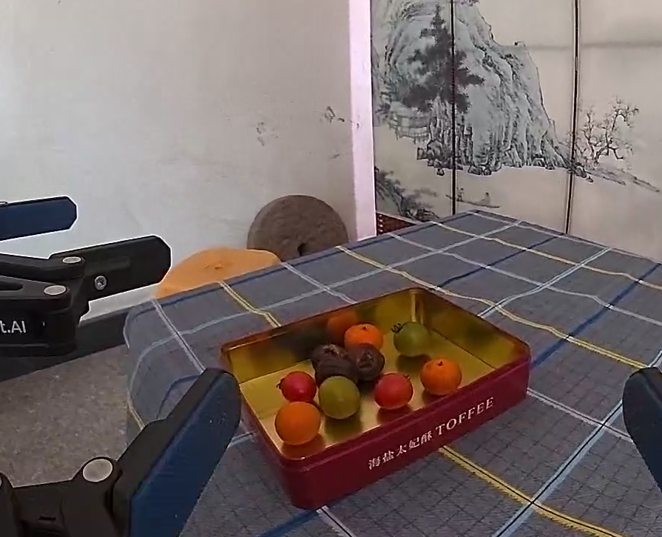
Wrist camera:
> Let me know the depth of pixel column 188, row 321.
22.4 inches.
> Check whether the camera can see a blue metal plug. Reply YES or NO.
NO.
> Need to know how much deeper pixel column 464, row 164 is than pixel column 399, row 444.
50.4 inches.
